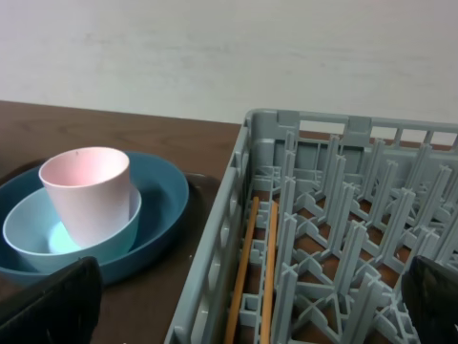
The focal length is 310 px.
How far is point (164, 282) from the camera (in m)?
0.287
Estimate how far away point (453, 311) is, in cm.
7.4
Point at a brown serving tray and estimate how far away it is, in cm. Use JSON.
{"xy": [139, 299], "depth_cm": 27.0}
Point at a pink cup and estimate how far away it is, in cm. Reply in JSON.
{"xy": [84, 176], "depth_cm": 31.4}
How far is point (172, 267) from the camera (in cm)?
30.3
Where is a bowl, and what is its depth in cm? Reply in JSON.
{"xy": [35, 234], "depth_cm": 30.4}
